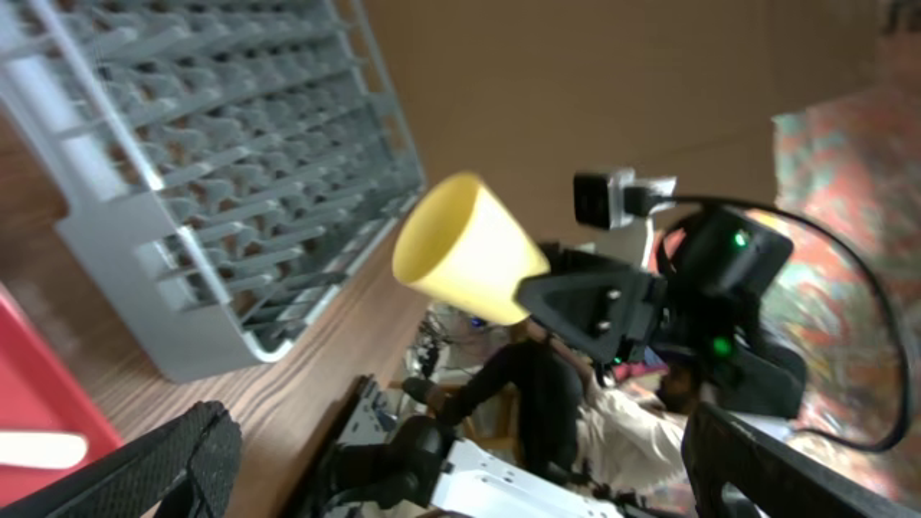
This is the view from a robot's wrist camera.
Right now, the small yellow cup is 15.7 cm from the gripper tips.
